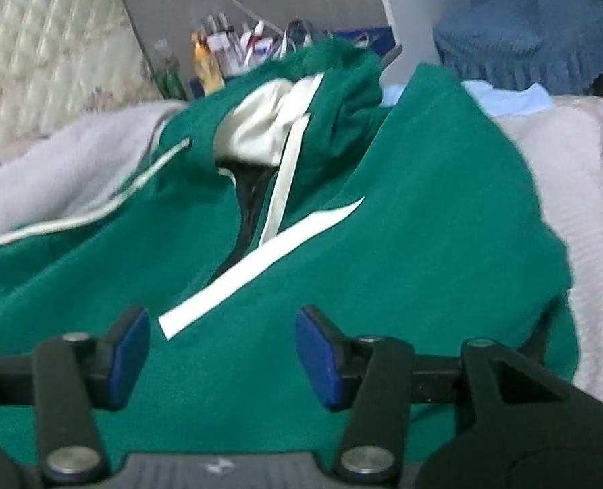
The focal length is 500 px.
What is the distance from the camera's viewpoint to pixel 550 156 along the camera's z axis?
0.331 metres

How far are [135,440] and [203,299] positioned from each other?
10.5 cm

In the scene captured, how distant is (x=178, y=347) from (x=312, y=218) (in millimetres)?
132

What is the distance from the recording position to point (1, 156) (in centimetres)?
67.6

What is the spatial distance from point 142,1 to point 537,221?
1.084m

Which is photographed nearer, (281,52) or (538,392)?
(538,392)

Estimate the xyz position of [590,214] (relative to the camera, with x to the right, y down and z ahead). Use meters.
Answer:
(0.189, -0.014, 0.281)

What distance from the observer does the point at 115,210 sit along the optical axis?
433 mm

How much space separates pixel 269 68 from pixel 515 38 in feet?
2.838

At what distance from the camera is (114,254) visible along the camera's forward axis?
38.9 centimetres

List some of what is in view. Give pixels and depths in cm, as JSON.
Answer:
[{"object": "green hoodie", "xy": [356, 218], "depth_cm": 33.6}]

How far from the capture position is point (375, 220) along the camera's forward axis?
321 millimetres

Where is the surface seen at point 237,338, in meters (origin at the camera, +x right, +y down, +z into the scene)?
(-0.038, 0.058, 0.295)

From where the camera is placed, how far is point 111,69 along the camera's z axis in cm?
94.9

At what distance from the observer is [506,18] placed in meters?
1.223

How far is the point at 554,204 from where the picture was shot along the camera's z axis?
11.57 inches

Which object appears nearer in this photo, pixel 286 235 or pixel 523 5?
pixel 286 235

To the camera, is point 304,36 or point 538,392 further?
point 304,36
